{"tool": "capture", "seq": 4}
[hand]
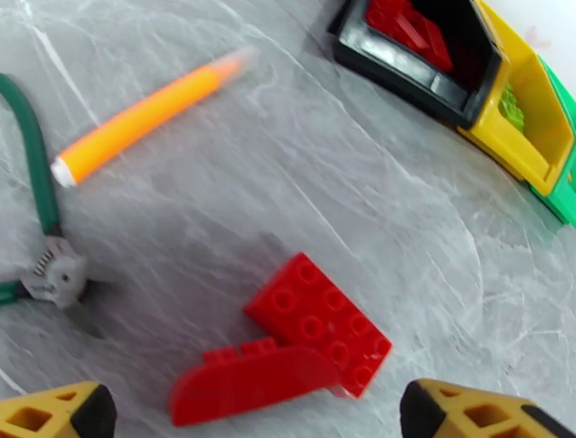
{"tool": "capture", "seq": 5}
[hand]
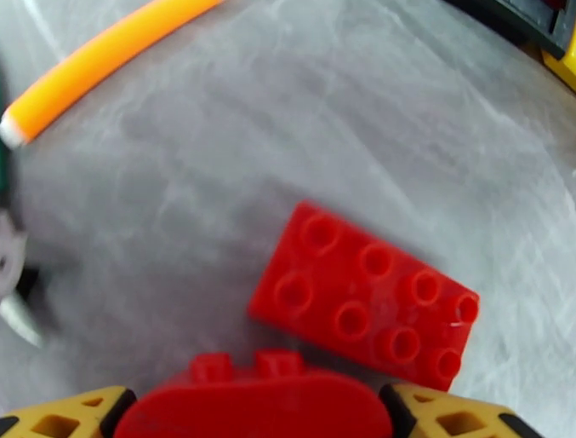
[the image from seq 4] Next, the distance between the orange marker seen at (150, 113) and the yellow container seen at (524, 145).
27.9 centimeters
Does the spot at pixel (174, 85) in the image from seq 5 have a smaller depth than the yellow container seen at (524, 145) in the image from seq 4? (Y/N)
Y
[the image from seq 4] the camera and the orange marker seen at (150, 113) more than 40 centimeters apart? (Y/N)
N
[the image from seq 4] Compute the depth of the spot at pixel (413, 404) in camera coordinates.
8.5 centimeters
